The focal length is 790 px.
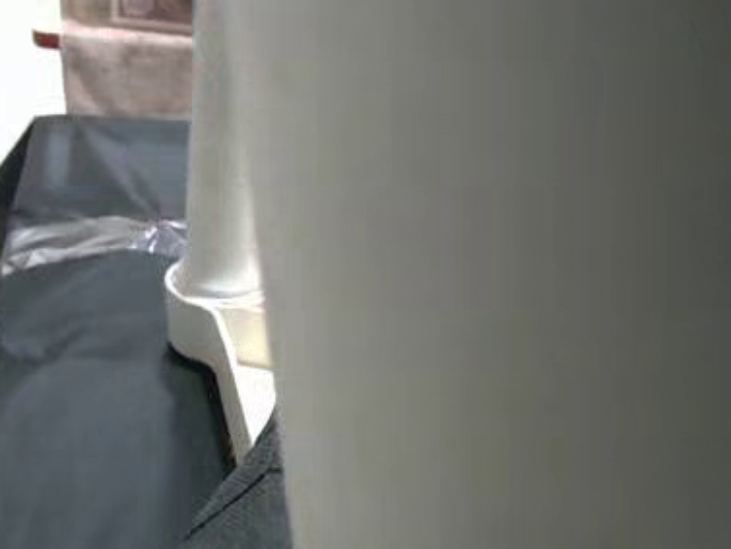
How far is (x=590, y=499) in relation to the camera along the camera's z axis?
59mm

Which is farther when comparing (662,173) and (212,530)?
(212,530)

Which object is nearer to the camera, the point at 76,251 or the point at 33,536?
the point at 33,536

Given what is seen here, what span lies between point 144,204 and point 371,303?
51.4 centimetres

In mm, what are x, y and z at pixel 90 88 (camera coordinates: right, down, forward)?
(-329, -224, 975)

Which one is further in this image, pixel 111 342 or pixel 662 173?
pixel 111 342

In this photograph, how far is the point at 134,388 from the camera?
0.378m

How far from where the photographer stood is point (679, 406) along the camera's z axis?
0.056 metres

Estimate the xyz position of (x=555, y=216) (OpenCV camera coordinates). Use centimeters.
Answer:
(1.4, -0.4, 5.5)

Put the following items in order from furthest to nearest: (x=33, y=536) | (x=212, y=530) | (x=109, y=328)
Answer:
(x=109, y=328) → (x=33, y=536) → (x=212, y=530)

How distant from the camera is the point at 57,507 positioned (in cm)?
31.7

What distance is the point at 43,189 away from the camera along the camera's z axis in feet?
1.886

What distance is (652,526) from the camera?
58 mm

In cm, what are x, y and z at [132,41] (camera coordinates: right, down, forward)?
(-27.7, -28.0, 96.7)

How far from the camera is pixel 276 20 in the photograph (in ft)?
0.209

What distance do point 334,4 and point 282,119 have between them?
1.0cm

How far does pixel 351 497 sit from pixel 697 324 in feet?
0.105

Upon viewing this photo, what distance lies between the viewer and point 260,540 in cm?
7.6

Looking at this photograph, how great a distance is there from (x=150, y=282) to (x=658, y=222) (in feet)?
1.388

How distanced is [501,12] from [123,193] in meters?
0.543

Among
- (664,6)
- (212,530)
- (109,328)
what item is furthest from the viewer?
(109,328)

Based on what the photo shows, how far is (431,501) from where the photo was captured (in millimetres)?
64
